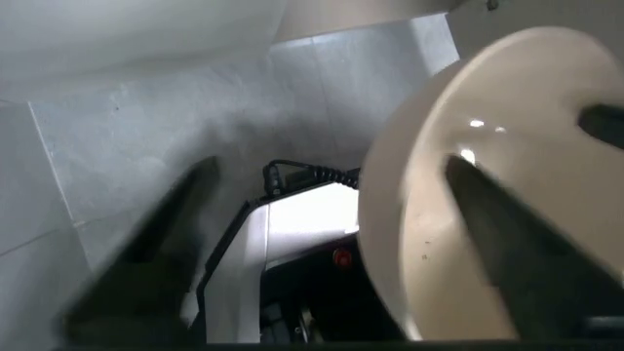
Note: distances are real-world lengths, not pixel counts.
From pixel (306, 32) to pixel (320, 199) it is 284 millimeters.
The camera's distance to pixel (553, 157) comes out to 161 millimeters.
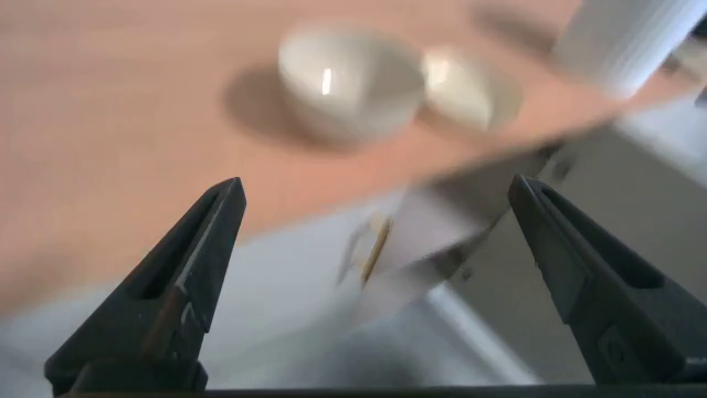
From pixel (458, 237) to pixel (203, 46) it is 608 millimeters.
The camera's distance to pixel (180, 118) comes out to 340 millimeters.
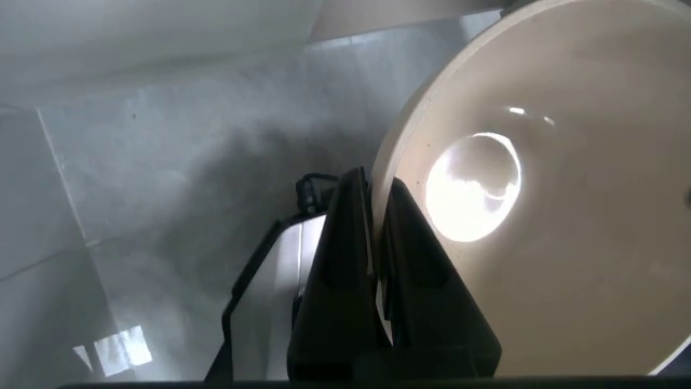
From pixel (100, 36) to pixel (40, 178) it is 396 millimeters.
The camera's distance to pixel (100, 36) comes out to 289 millimeters.
